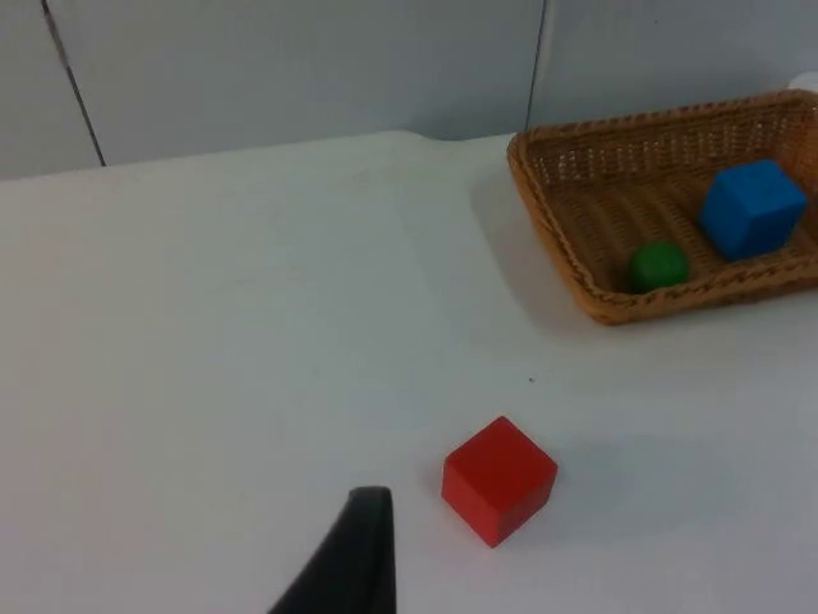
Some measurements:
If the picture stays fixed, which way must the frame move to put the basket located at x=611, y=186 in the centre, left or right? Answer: Right
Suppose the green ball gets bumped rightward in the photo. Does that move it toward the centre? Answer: No
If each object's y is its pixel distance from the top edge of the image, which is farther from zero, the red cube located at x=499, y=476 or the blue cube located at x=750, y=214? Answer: The red cube
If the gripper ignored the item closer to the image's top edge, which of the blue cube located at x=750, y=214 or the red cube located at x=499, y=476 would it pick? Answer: The red cube
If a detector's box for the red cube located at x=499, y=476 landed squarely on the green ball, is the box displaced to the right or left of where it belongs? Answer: Right
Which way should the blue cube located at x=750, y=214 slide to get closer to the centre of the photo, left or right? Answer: Left
